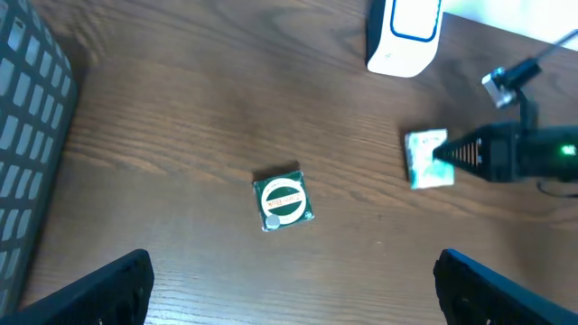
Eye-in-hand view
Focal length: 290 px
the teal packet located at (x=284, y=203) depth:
14.2 inches.
